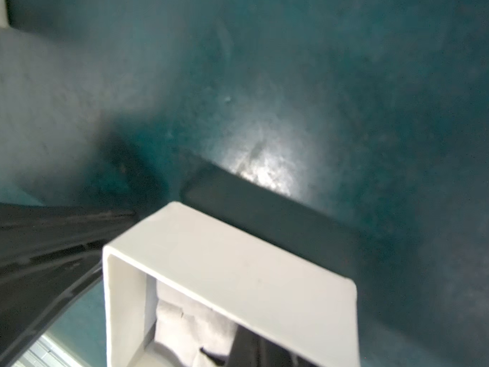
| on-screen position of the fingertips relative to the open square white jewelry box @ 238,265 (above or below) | below |
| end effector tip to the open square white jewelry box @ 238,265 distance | 32 mm |
